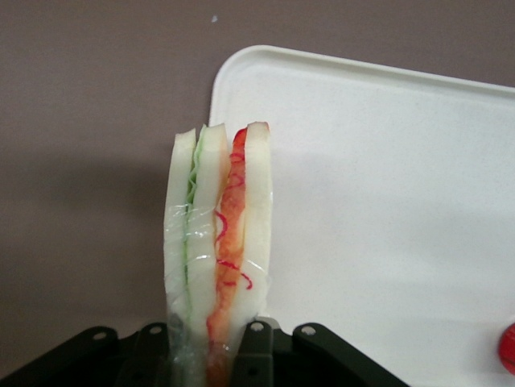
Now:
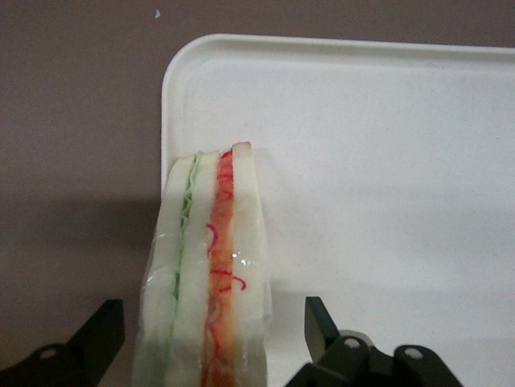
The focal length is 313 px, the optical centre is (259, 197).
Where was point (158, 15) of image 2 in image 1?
[214, 20]
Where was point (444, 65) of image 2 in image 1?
[448, 93]
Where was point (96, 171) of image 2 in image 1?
[149, 147]
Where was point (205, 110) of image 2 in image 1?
[246, 107]
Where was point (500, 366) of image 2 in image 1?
[454, 341]
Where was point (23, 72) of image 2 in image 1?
[98, 56]
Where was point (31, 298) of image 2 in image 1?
[87, 245]
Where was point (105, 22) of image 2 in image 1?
[170, 21]
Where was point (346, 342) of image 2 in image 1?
on the gripper
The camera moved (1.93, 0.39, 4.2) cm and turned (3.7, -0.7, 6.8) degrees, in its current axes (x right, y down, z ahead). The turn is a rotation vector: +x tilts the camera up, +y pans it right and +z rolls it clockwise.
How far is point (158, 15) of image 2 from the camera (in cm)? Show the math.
Match in image 1: (214, 20)
Lens distortion: small
With the camera's turn undone = (214, 20) rotated by (-3.7, 0.7, -6.8) degrees = (201, 52)
Disparity in x = 201 − 158 = 43 px
Pixels from centre = 201 − 259 = -58 px
Depth = (focal length × move right − pixels from centre × move ahead) ÷ disparity = (313 × 1.93 − (-58) × 4.2) ÷ 43 = (604.09 − (-243.6)) ÷ 43 = 847.69 ÷ 43 = 19.7 cm
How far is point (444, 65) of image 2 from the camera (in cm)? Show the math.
Match in image 1: (448, 93)
Lens distortion: small
With the camera's turn undone = (448, 93) rotated by (-3.7, 0.7, -6.8) degrees = (437, 93)
Disparity in y = 93 − 65 = 28 px
Pixels from centre = 93 − 197 = -104 px
Depth = (focal length × move down − pixels from centre × move ahead) ÷ disparity = (313 × 0.39 − (-104) × 4.2) ÷ 28 = (122.07 − (-436.8)) ÷ 28 = 558.87 ÷ 28 = 20.0 cm
